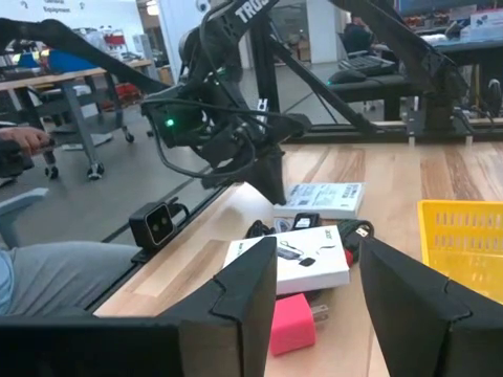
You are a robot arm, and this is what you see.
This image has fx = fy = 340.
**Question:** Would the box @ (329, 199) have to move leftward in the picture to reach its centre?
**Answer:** Yes

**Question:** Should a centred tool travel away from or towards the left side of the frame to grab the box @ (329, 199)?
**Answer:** Away from

